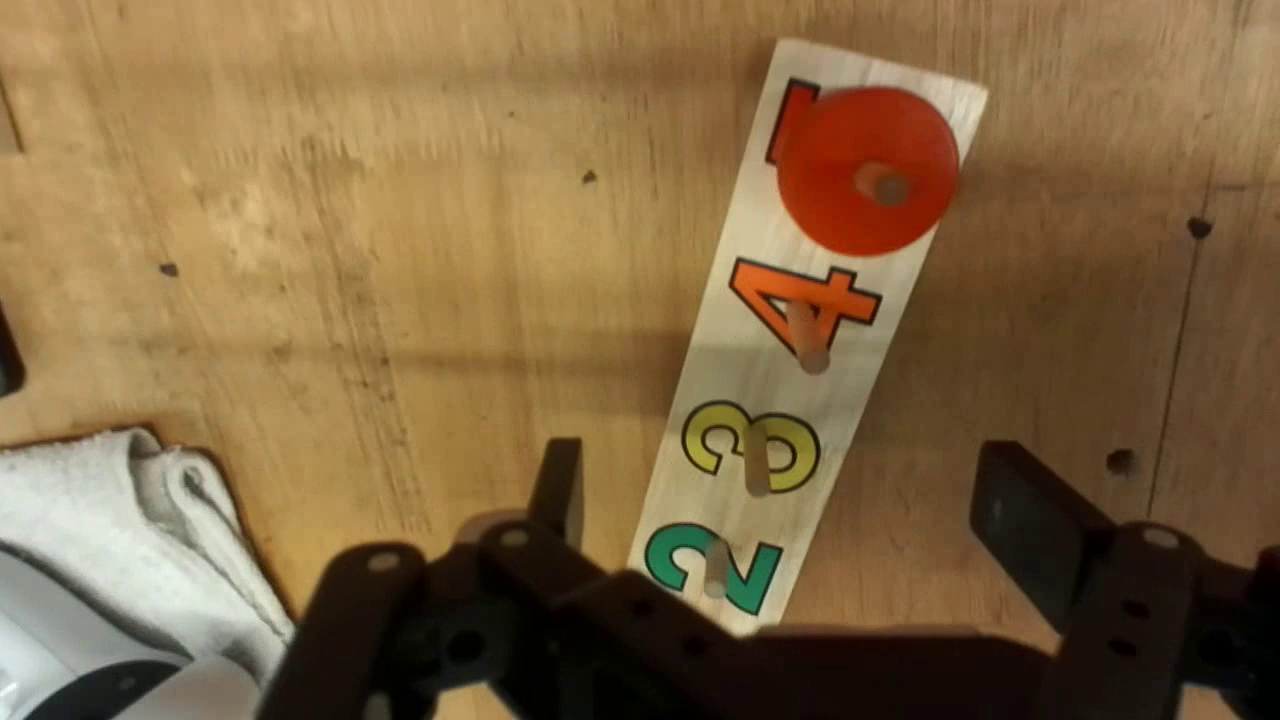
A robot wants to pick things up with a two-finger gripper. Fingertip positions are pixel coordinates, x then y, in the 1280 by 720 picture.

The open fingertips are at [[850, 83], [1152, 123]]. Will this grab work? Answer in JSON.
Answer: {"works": false, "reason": "finger_hits_object"}

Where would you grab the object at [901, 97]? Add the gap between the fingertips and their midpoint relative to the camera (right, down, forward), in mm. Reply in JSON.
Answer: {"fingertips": [[786, 269], [947, 58]], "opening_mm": 65, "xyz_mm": [58, -51, 194]}

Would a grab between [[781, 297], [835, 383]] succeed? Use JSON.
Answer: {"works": false, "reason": "slips"}

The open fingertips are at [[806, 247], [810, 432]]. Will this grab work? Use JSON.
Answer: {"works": false, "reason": "slips"}

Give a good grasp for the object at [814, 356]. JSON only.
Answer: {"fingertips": [[757, 355], [861, 324]]}

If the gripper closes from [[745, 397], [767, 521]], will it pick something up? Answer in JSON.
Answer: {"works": false, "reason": "slips"}

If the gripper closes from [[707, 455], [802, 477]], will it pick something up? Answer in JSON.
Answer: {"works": true}

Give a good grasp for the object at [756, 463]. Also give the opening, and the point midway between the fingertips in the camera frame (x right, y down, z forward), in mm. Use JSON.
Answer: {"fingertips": [[710, 457], [803, 459]], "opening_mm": 29, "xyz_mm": [36, 29, 230]}

